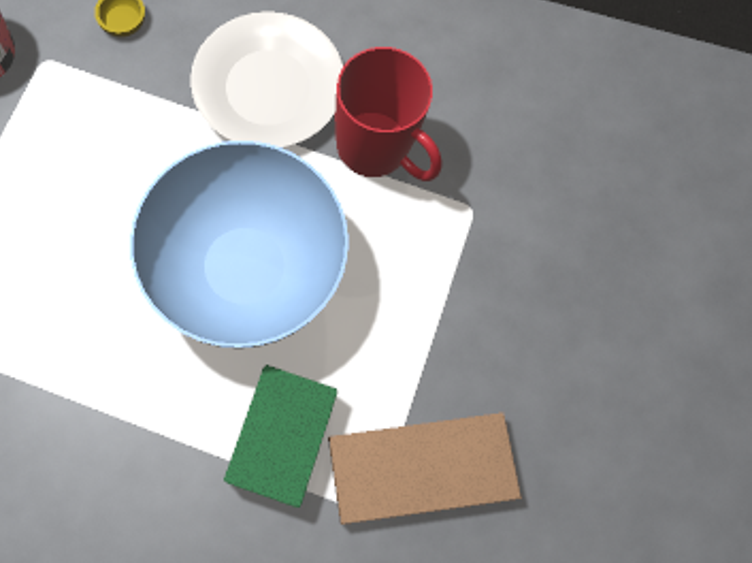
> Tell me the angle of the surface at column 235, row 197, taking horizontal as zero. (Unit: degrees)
About 45 deg
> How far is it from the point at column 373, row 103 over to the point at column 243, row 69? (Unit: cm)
About 14.0 cm
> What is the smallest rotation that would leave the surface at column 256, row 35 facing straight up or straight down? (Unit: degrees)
About 28 deg
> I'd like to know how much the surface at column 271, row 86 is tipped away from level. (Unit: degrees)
About 0 deg
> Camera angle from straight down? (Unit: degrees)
About 18 deg
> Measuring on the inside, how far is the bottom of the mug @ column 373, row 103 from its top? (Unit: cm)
About 10.4 cm
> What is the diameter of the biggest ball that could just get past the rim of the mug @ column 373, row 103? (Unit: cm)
About 8.0 cm
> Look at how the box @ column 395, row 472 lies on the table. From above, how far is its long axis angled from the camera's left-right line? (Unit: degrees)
About 9 deg
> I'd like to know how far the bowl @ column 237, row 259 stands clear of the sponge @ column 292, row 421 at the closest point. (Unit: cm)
About 2.1 cm
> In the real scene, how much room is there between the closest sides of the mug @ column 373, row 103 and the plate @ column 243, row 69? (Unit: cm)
About 0.7 cm
